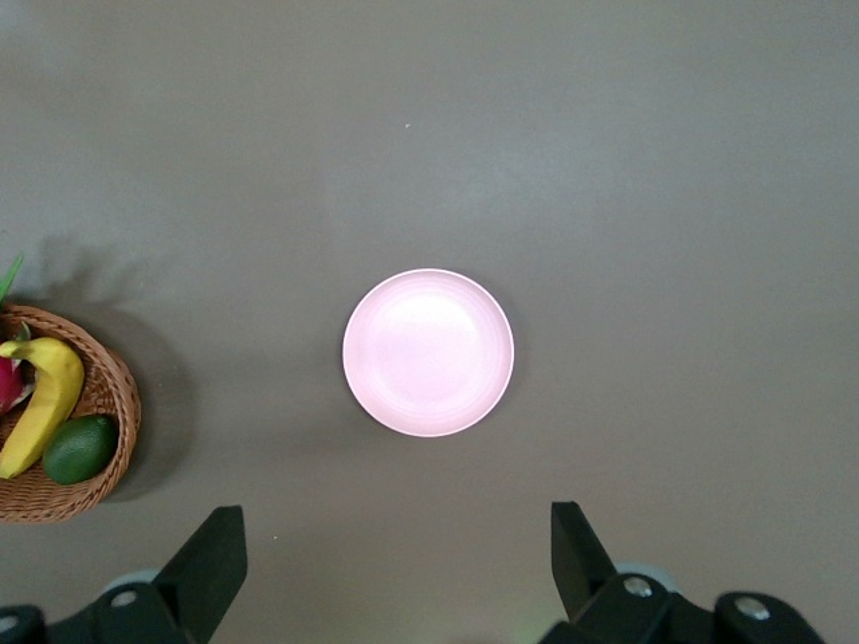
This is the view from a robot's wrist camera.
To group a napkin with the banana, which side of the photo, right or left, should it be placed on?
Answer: left
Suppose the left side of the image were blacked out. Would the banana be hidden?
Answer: yes
